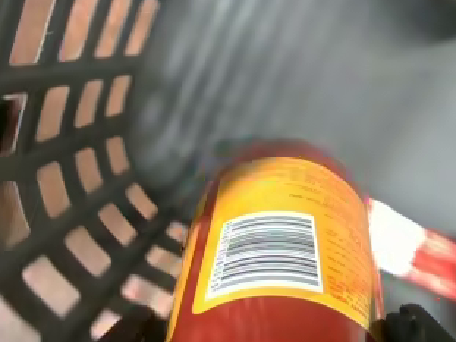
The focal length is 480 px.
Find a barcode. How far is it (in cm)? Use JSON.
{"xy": [267, 248], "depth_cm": 9.2}
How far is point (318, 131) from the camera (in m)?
0.228
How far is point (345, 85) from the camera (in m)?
0.221
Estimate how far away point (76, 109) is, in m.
0.181
